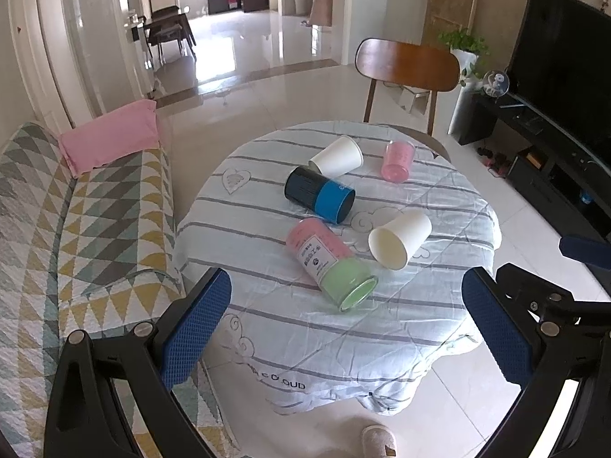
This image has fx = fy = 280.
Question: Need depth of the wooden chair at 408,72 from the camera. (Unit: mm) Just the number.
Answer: 1065

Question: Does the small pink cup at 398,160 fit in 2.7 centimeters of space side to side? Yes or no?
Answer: No.

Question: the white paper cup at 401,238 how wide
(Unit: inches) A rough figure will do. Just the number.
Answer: 2

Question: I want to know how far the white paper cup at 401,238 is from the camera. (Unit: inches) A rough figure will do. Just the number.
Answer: 15

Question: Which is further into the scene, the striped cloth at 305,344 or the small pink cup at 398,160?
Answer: small pink cup

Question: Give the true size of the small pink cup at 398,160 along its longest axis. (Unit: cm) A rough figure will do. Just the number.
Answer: 8

